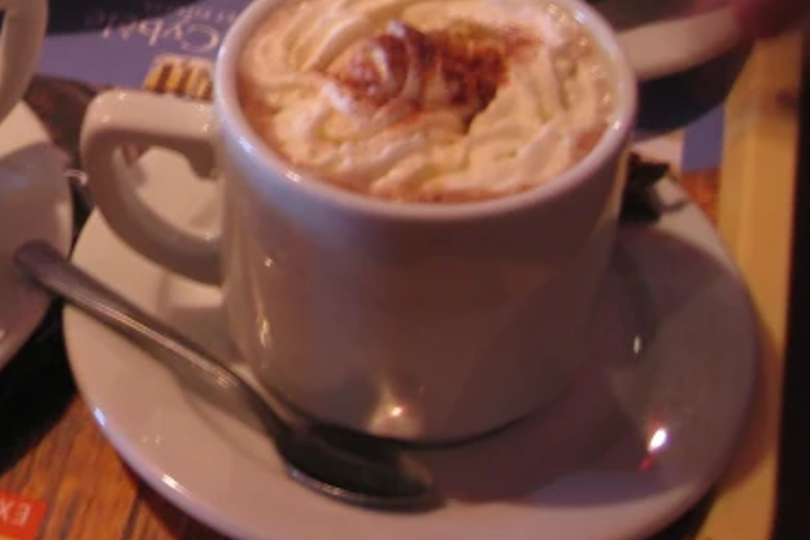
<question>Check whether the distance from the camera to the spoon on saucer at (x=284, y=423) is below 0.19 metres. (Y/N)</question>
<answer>N.</answer>
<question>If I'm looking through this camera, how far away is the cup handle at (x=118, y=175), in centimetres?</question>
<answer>The depth is 50.3 centimetres.</answer>
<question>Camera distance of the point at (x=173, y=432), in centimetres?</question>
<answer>Maybe 48.1 centimetres.</answer>
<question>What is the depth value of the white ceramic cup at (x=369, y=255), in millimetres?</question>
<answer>Roughly 453 millimetres.</answer>
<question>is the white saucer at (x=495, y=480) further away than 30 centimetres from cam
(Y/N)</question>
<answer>Y.</answer>
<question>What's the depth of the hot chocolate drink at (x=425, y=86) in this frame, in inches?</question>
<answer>The depth is 18.6 inches.</answer>
